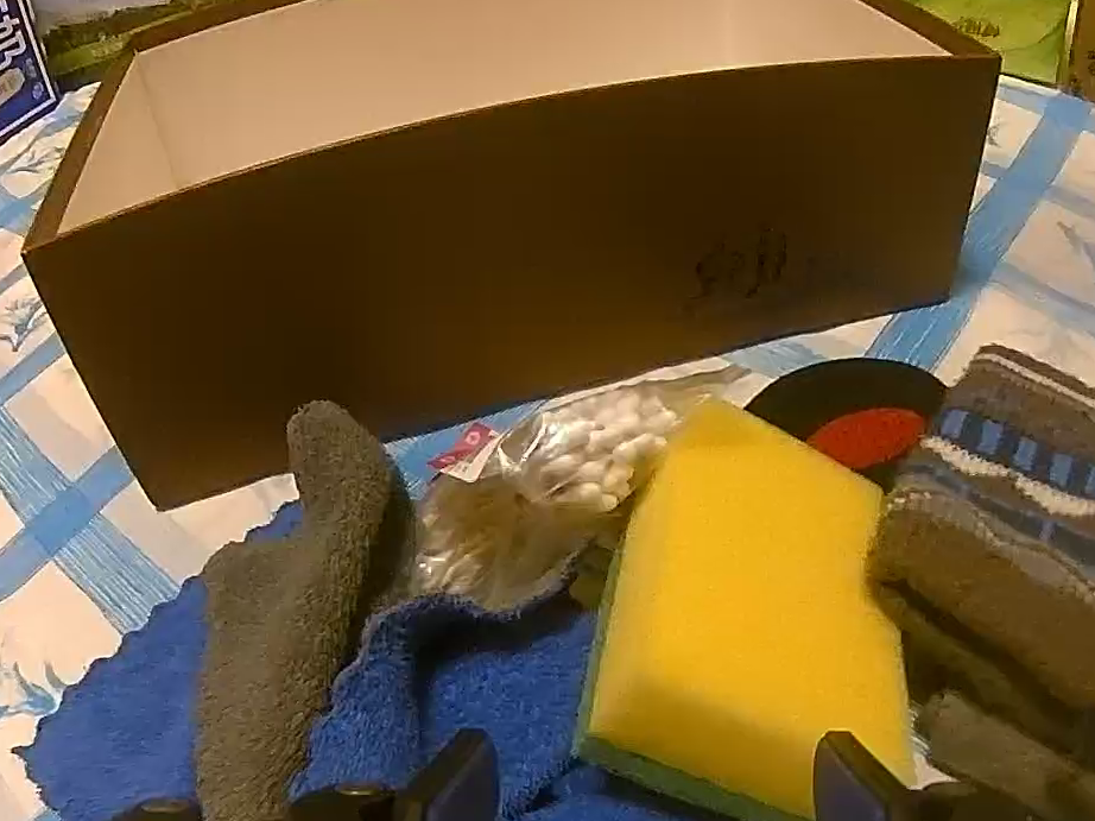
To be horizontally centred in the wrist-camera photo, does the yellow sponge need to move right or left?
Left
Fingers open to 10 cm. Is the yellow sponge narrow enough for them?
Yes
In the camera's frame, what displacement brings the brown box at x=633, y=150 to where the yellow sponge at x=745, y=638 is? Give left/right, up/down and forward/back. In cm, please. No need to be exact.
3 cm to the right / 14 cm down / 7 cm back
